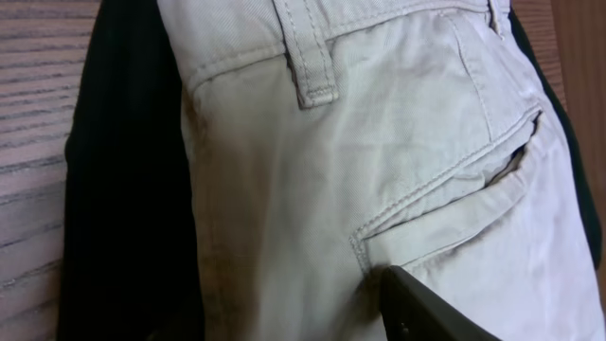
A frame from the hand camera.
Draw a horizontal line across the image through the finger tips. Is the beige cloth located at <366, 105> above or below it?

In the image, the beige cloth located at <366, 105> is above the finger tips.

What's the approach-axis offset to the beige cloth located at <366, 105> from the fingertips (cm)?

It's 2.0 cm.

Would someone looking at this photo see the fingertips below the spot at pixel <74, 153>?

Yes.

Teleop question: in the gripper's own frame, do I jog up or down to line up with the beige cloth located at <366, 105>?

You'd move up.

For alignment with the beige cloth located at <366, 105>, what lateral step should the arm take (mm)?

20 mm to the right, more or less.

